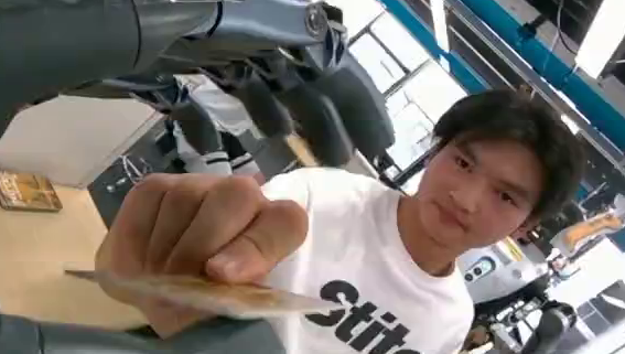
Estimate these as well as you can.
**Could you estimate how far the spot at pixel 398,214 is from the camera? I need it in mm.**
About 702mm.

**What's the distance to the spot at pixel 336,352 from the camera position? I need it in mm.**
About 668mm.

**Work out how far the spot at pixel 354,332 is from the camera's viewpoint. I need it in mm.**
About 670mm.

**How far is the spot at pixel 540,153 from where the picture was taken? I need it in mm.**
About 604mm.

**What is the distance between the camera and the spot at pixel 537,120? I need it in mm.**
About 605mm.

